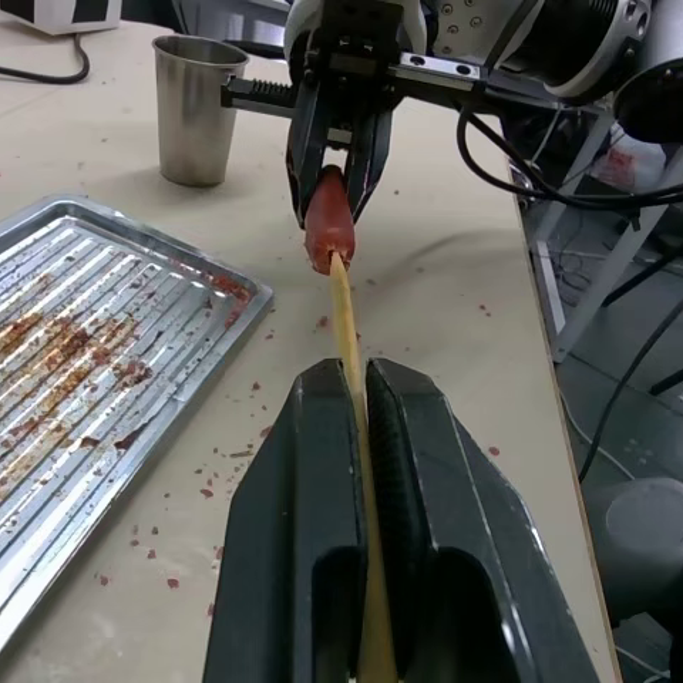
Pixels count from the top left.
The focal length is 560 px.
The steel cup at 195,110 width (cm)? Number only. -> 5.2
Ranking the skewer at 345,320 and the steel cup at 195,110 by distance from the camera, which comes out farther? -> steel cup
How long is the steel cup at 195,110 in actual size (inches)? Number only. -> 3.9
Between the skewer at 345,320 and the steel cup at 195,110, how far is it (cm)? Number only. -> 27.6
